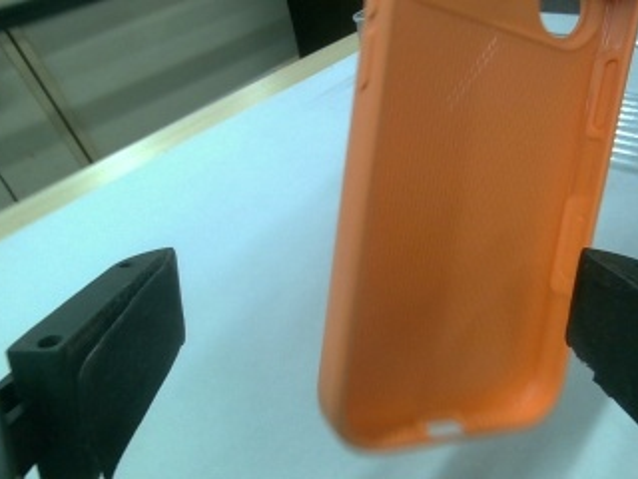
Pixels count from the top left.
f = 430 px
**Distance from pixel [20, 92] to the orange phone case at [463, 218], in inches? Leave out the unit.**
56.6

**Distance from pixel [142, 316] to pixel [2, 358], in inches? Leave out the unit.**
8.5

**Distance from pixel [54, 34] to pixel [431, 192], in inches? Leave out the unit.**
56.7

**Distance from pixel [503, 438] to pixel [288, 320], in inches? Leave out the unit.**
4.3

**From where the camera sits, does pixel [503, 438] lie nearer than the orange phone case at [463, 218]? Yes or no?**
No.

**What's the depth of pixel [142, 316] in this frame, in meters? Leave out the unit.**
0.080

